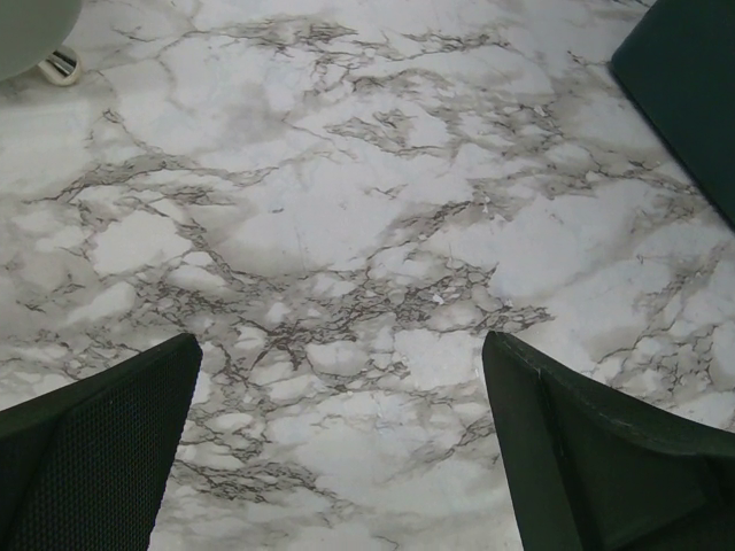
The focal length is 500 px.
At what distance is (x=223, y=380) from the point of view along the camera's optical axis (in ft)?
0.98

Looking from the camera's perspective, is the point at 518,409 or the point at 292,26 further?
the point at 292,26

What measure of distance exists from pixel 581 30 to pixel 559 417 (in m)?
0.50

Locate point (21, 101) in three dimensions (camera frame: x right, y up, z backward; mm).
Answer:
(-229, 115, -325)

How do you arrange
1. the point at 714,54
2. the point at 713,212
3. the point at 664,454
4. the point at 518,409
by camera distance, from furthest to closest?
the point at 713,212
the point at 714,54
the point at 518,409
the point at 664,454

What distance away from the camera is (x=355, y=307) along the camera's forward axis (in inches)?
13.21

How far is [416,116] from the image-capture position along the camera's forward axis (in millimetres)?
400

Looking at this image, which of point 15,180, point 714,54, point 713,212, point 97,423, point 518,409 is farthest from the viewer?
point 713,212

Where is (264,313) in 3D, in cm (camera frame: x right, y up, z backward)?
(-6.6, -2.5, -31.9)

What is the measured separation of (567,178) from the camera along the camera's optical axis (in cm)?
41.7

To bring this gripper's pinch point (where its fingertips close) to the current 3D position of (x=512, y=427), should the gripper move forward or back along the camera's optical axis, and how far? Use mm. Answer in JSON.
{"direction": "back", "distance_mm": 23}

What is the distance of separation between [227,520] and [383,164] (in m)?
0.26

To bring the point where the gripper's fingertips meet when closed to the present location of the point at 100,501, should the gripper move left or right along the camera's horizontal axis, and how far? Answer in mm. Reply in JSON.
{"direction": "left", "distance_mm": 41}

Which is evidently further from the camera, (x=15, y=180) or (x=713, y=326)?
(x=713, y=326)

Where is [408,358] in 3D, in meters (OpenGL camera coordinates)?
(0.027, -0.056, -0.333)

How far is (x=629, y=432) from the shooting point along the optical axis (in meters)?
0.08

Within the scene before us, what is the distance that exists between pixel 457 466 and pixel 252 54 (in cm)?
33.3

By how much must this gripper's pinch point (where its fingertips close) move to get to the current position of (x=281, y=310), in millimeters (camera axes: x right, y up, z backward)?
(-47, -2, -174)

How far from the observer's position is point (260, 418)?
0.978 feet

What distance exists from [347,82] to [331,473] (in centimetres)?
28.9

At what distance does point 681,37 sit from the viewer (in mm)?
399

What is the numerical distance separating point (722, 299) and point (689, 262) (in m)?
0.04

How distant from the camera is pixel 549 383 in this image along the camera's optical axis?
103 mm

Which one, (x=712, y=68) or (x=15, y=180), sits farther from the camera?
(x=712, y=68)

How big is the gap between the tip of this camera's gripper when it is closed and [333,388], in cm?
17.4

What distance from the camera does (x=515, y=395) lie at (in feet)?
0.40

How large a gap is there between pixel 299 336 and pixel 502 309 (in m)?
0.15
